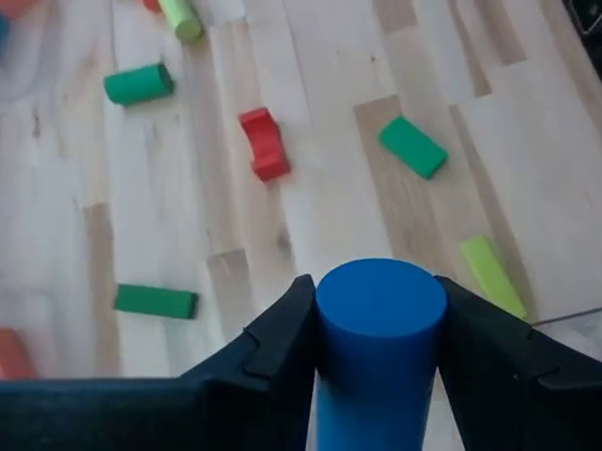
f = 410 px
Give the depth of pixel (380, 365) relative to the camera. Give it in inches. 3in
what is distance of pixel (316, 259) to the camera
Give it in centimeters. 37cm
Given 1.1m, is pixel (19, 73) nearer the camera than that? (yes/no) yes
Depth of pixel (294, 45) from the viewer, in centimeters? 43cm
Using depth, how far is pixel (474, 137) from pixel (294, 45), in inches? 8in
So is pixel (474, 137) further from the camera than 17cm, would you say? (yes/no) yes
